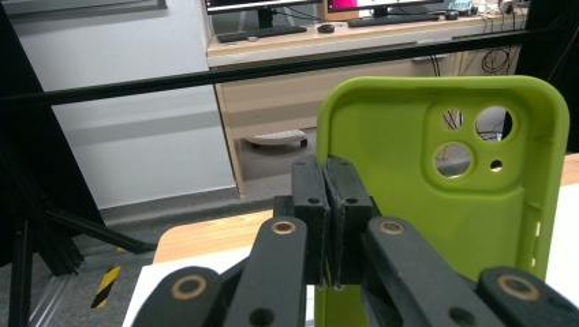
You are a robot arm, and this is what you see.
| pixel 83,157 vs pixel 22,136 farther | Pixel 83,157. |
| pixel 392,33 distance from pixel 254,181 | 103 cm. |
| pixel 168,100 distance from lens | 128 cm. |
